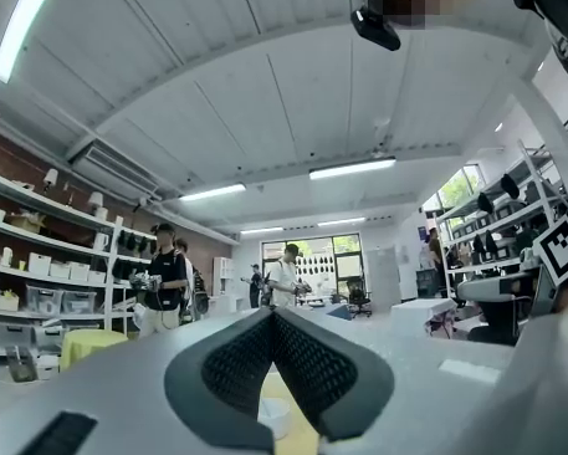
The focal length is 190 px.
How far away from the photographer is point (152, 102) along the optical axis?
1.511m

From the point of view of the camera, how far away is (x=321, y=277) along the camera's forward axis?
5921mm

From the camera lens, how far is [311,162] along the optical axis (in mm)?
2884

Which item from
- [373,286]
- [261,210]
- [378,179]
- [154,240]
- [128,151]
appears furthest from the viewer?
[373,286]

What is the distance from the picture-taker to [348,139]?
2.362 meters

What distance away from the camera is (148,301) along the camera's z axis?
1.650m

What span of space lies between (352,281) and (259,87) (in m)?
5.694

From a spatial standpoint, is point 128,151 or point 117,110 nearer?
point 117,110

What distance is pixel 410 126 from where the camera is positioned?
6.771 ft

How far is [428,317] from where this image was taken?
6.358 feet

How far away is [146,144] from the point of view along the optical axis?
211.1cm

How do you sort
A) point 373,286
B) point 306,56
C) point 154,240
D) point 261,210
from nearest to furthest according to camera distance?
1. point 306,56
2. point 154,240
3. point 261,210
4. point 373,286

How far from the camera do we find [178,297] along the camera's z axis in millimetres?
1769

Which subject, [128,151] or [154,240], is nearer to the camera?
[128,151]

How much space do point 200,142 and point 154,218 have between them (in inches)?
96.07

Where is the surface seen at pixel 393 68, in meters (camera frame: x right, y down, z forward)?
(1.082, -1.496, 1.309)

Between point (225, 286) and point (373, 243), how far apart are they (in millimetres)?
5025

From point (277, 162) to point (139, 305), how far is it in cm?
320.5

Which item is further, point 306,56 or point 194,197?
point 194,197

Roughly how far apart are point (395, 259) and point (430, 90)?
16.979 feet

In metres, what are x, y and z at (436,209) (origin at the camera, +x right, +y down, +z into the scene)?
(5.670, -0.564, 5.910)

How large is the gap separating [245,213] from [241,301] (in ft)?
10.641

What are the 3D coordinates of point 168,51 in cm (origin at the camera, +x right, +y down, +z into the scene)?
(-98.4, -149.5, 104.0)
